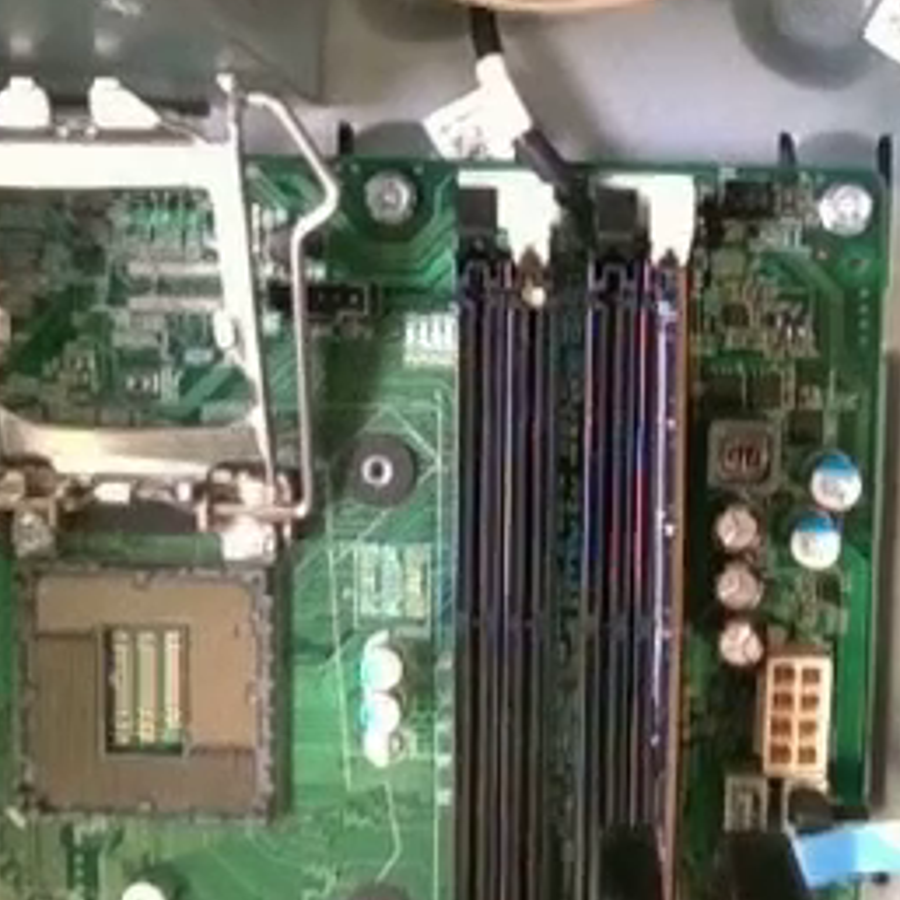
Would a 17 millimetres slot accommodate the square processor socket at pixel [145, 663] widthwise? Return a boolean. False
